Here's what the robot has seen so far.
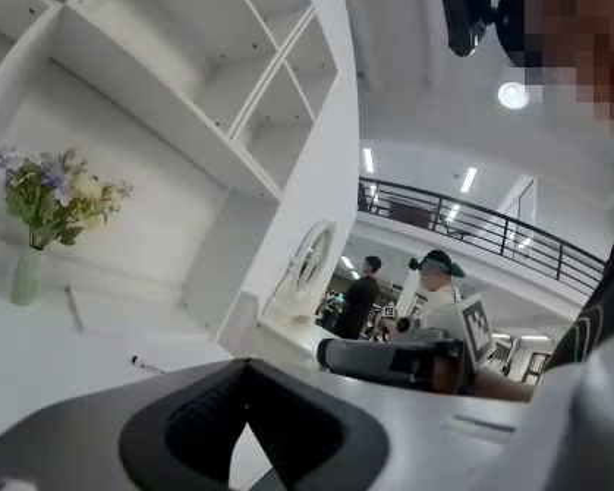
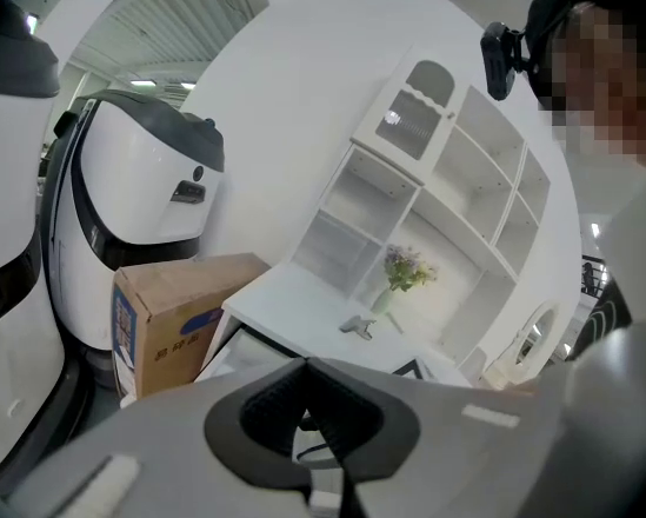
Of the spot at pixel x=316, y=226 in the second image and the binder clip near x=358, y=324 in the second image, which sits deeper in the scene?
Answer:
The spot at pixel x=316, y=226 in the second image
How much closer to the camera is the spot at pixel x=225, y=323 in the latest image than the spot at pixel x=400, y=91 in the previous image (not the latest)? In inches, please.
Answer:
150.8 inches
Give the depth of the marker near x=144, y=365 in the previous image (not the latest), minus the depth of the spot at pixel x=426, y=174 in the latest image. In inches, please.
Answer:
-9.1 inches
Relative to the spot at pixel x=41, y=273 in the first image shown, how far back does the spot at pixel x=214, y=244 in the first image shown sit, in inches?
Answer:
17.9 inches
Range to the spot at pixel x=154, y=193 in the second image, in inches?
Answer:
13.7 inches
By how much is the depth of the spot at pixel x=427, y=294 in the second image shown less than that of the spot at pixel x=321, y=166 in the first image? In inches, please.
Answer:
22.9 inches
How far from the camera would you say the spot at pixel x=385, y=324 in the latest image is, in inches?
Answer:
27.2 inches
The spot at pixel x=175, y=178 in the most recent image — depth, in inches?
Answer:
15.5 inches
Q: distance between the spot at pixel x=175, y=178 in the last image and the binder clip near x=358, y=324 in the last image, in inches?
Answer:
26.4 inches
